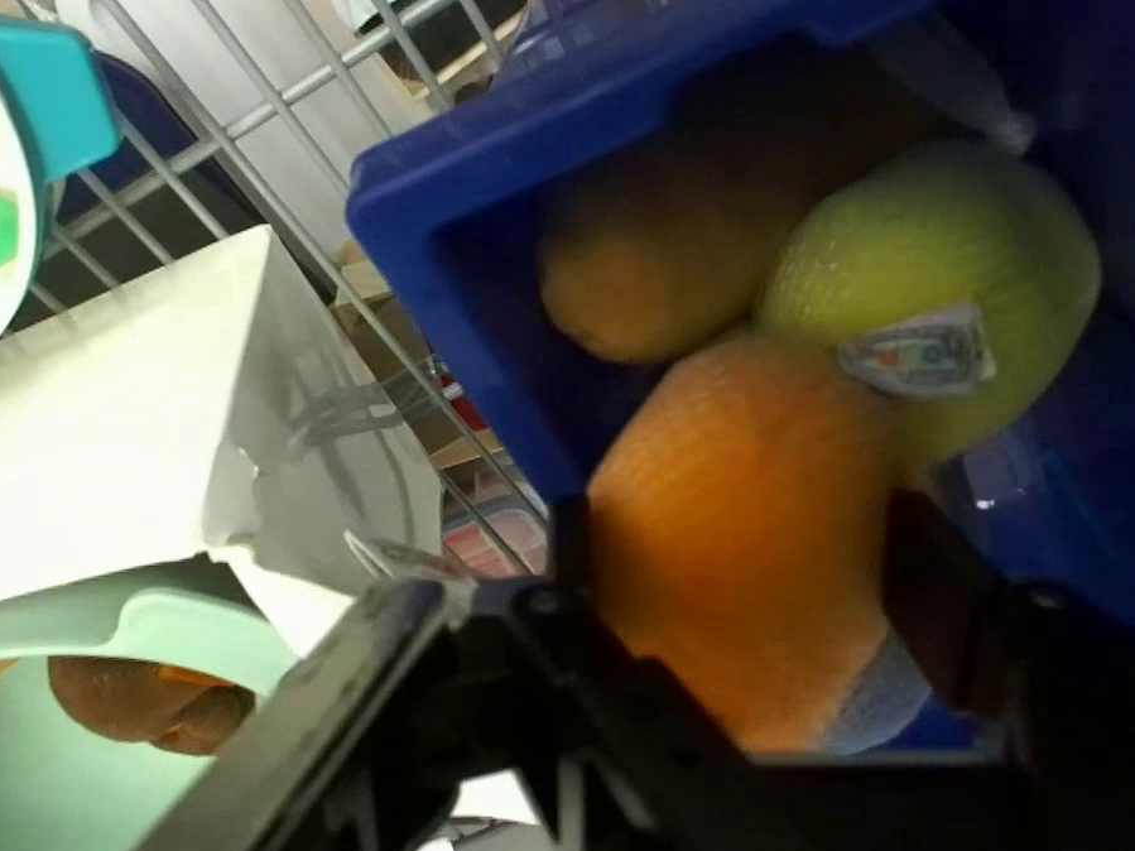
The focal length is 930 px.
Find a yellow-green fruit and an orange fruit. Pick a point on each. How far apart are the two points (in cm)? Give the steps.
Yellow-green fruit: at (956, 229), depth ≈ 16.6 cm
Orange fruit: at (742, 481), depth ≈ 14.9 cm
Difference across the image ≈ 6.1 cm
Depth difference = 16.6 − 14.9 = 1.7 cm
Straight-line distance = √(difference across the image² + depth difference²) = √(6.1² + 1.7²) = 6.3 cm
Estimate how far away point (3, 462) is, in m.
0.233
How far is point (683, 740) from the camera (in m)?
0.089
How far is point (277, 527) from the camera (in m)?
0.202
